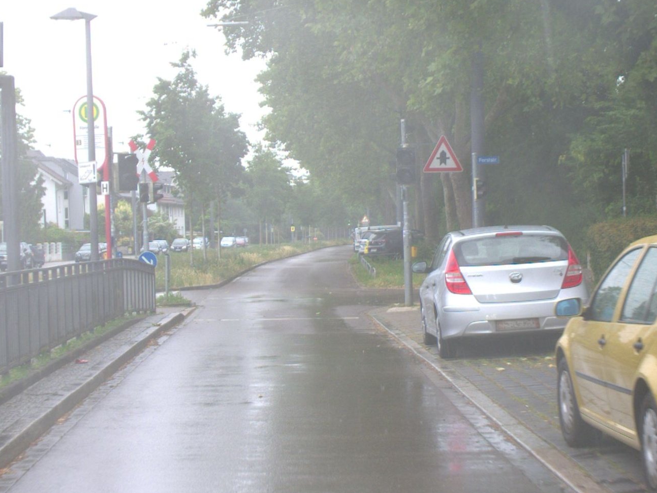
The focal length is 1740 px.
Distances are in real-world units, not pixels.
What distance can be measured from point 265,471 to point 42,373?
5822 millimetres

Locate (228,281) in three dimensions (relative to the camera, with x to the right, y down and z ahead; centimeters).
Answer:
(-297, 105, 5189)

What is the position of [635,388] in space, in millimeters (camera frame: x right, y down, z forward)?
(1604, 737, 9147)

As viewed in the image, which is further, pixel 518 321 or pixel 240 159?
pixel 240 159

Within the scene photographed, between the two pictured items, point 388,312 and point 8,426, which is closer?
point 8,426

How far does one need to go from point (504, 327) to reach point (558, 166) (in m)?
41.1

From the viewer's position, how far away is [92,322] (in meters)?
20.8

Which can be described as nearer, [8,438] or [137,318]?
[8,438]

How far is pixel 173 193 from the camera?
49.6 m

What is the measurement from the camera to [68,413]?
46.2 feet

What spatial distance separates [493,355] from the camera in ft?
64.4

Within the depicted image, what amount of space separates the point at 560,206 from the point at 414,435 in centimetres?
3139

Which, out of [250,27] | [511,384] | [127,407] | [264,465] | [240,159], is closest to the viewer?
[264,465]

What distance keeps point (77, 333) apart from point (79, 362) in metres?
0.83

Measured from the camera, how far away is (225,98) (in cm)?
5625

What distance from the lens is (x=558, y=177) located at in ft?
193

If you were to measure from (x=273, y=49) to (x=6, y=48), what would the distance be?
1636 inches

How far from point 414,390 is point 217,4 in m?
17.9

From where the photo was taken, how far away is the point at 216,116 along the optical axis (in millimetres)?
55722

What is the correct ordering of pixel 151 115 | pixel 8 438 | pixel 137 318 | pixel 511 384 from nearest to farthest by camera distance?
pixel 8 438 → pixel 511 384 → pixel 137 318 → pixel 151 115

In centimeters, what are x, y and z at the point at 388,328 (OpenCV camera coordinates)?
(101, 135, 2901)

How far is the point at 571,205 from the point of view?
6158cm

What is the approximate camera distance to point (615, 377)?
9679 mm
